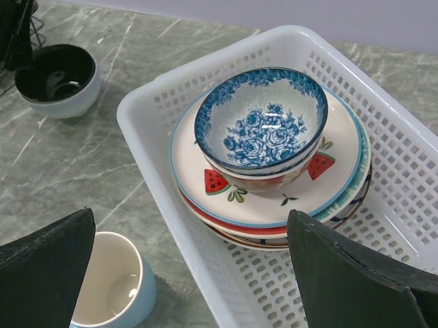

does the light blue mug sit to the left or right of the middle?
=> Left.
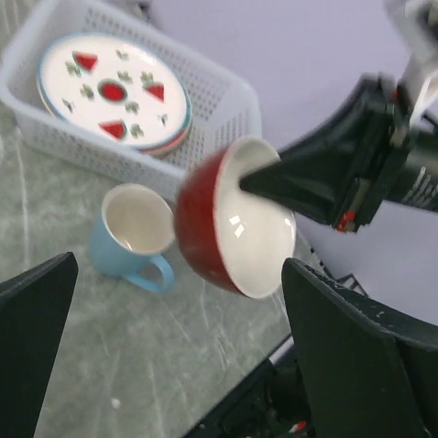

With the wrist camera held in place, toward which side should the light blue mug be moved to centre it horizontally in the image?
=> Right.
